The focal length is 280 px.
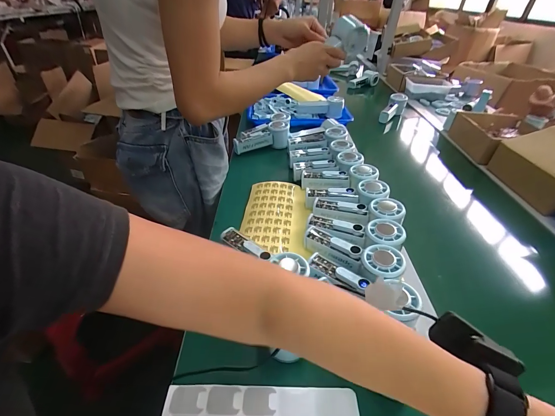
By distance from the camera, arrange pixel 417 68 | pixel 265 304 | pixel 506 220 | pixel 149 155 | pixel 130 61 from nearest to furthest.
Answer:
pixel 265 304 → pixel 130 61 → pixel 149 155 → pixel 506 220 → pixel 417 68

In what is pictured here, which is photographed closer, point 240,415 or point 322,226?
point 240,415

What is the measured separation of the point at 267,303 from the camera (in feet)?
0.68

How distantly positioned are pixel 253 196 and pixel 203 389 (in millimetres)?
351

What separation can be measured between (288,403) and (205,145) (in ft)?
1.42

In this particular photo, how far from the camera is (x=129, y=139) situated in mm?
551

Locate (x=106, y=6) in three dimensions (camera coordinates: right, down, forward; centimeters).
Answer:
(-25.0, -29.5, 40.7)

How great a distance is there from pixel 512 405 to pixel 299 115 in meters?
0.84

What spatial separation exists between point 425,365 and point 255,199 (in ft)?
1.34

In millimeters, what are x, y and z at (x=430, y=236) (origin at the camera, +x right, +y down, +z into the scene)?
(1018, 189, 1860)

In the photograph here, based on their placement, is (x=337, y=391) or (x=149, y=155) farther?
(x=149, y=155)

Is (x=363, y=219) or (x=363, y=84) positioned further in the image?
(x=363, y=84)

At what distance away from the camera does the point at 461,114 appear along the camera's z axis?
2.779 ft

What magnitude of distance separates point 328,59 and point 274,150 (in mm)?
265

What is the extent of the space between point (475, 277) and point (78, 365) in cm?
208.9

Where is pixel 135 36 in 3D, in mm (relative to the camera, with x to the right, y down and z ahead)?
(-213, -258, 419)

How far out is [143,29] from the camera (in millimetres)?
415

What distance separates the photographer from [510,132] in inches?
30.82

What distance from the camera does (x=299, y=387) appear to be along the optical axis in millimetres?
302

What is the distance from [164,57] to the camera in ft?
1.45

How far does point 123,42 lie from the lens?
0.43m

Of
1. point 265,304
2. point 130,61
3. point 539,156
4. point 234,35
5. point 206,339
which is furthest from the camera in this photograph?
point 234,35

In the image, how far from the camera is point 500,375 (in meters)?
0.21
